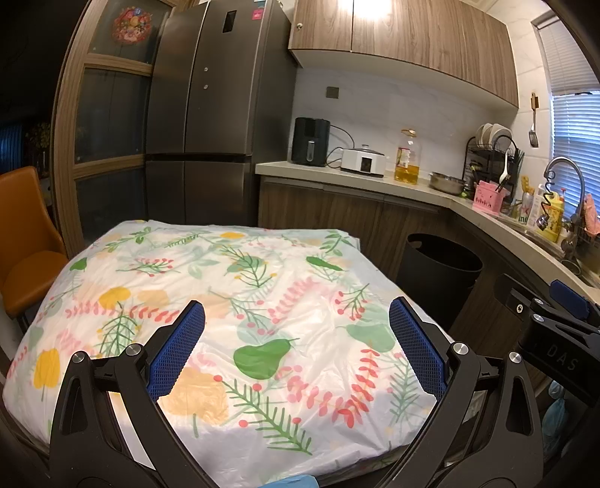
Estimate the extra distance from the camera to the black round trash bin at pixel <438, 277> compared with the floral plastic cloth at pixel <209, 300>. (in millimetres)
Answer:
about 77 mm
What's the spatial distance between the black round trash bin at pixel <438, 277> and the dark fridge at pixel <209, 113>? (in millimetres)
Answer:
about 1104 mm
So how far away from us is pixel <268, 331> in this picture? (in millimetres)
Answer:
about 308 mm
